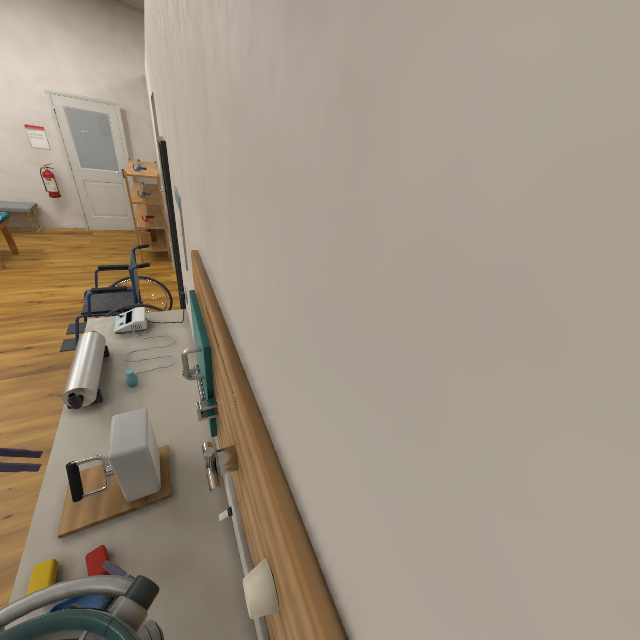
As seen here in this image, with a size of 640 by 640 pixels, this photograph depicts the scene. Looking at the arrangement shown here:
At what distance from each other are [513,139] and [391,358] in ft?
0.264

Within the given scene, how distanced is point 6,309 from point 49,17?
413.4 cm

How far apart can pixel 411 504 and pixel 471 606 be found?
3.4cm

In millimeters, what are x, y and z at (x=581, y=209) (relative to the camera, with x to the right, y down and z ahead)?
(55, -23, 59)

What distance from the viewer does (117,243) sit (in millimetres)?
4817

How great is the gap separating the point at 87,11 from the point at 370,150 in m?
6.602

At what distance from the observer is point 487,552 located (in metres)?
0.090

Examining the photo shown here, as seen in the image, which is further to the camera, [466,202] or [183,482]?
[183,482]

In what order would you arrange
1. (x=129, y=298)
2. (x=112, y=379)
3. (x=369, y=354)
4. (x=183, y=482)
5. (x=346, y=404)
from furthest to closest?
1. (x=129, y=298)
2. (x=112, y=379)
3. (x=183, y=482)
4. (x=346, y=404)
5. (x=369, y=354)

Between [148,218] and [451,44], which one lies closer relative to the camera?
[451,44]

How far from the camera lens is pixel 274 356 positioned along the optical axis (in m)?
0.267

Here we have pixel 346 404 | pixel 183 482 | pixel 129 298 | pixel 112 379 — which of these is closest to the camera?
pixel 346 404

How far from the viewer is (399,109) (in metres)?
0.097

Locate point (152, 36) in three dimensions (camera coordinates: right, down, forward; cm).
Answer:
(-79.8, -135.1, 132.2)

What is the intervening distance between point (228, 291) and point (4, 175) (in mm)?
6624

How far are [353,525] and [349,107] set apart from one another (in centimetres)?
22.3

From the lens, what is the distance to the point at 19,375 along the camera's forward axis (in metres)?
2.285

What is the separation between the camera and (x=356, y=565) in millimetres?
172

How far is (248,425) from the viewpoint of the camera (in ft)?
1.079

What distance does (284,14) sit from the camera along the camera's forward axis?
0.529 feet

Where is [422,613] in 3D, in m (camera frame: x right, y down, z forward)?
(0.045, 0.129, 0.122)

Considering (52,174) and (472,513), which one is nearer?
(472,513)

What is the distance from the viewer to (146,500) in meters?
0.925
